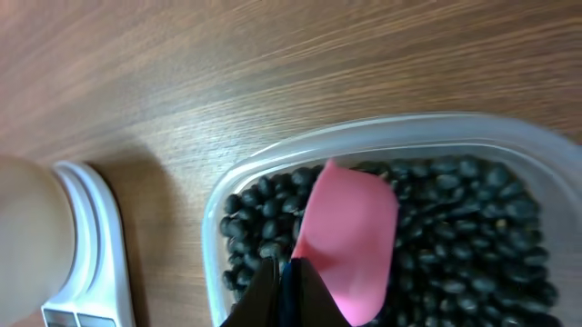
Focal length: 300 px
For the fingers to line up with the beans at (455, 228), the hand should shift 0.077 meters right.
Along the camera's viewing axis, the beans at (455, 228) is 0.136 meters out.
